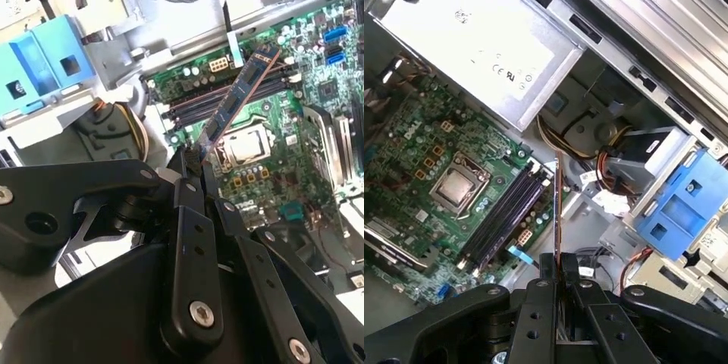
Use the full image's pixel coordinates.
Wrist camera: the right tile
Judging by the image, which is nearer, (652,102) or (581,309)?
(581,309)

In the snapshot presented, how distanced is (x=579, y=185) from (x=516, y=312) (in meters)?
0.295

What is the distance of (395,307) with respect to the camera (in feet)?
1.159

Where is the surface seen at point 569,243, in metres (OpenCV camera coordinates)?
(0.031, 0.083, 0.409)

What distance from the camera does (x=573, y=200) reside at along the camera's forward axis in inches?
15.40

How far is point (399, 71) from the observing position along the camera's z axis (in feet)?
0.982

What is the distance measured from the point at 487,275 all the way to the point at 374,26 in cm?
29.6

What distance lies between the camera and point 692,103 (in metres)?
0.228

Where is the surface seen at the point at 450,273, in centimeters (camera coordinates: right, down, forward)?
(-12.4, 11.9, 38.3)

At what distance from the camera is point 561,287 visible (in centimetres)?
13.6

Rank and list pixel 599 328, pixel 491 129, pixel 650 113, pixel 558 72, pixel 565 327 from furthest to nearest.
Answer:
1. pixel 491 129
2. pixel 650 113
3. pixel 558 72
4. pixel 565 327
5. pixel 599 328

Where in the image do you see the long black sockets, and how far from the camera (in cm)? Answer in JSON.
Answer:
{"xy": [505, 217], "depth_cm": 37.2}

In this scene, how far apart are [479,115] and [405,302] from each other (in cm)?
25.5

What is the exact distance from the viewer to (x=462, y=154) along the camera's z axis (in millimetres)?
362

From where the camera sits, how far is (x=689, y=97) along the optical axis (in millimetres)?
227

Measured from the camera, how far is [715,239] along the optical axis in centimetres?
25.2

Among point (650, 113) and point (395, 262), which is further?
point (395, 262)

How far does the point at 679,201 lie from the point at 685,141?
46mm
